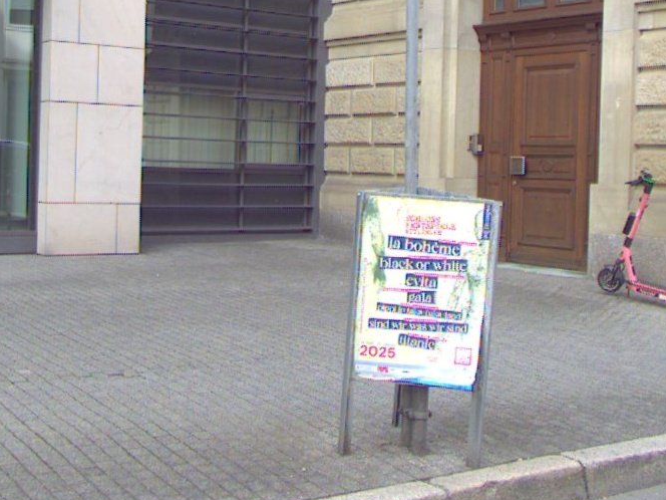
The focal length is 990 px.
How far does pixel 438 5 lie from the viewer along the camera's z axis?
1262 centimetres

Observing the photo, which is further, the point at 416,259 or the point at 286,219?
the point at 286,219

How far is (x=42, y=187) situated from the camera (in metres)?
10.8

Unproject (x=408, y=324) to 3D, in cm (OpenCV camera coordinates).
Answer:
(34, 34, 487)

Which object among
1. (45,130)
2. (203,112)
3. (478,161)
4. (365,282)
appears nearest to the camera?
(365,282)

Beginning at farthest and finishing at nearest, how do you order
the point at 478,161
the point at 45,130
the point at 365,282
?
the point at 478,161 > the point at 45,130 > the point at 365,282

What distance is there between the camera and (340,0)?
46.0ft

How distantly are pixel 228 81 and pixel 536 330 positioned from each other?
6724 millimetres

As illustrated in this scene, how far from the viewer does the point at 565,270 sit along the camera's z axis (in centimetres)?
1139

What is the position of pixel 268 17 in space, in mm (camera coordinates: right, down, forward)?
(-928, -3149, 13823)

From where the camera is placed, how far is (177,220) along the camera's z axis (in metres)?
13.1

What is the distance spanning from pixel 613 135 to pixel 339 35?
4432 mm

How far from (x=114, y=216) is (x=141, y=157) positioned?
85.0 inches

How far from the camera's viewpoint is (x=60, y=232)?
36.2ft

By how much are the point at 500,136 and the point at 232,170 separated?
359 centimetres

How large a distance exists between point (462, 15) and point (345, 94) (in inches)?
80.3

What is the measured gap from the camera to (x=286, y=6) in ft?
45.9

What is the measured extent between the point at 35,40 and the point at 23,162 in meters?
1.37

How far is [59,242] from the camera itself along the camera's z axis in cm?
1104

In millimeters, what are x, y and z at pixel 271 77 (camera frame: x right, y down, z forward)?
(-888, -2358, 13987)

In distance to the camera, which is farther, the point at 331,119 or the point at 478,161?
the point at 331,119

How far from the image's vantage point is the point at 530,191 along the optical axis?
1257 cm

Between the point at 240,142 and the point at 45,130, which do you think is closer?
the point at 45,130
